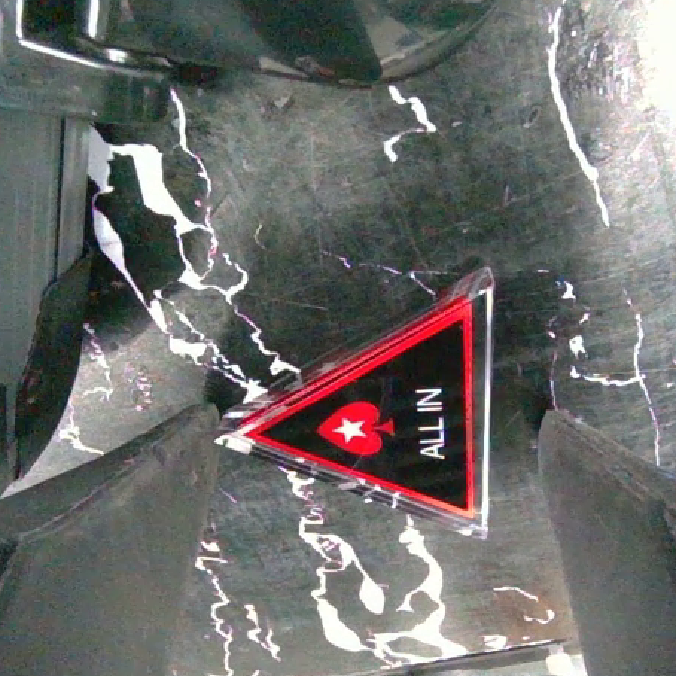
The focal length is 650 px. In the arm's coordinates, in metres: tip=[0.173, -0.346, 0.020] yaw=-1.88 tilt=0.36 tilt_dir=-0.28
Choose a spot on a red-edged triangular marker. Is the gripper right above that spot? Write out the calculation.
Red-edged triangular marker: at (377, 426)
Going straight down, the gripper lands at: (375, 423)
Offset right in the picture ≈ 0.001 m
Offset up in the picture ≈ 0.000 m
Picture right, in the arm's axes = (cos(yaw), sin(yaw)) = (cos(-1.88), sin(-1.88)) = (-0.304, -0.953)
Picture up, in the arm's axes = (-sin(yaw), cos(yaw)) = (0.953, -0.304)
Move = offset right × picture right + offset up × picture up = 0.001 × (-0.304, -0.953) + 0.000 × (0.953, -0.304) = (0.000, -0.001) m
Target = tip + move = (0.173, -0.346) + (0.000, -0.001) = (0.173, -0.347) m
Distance to move = √(0.000² + (-0.001)²) = 0.001 m
Lined up (within 0.02 m)? 0.001 < 0.02, so yes
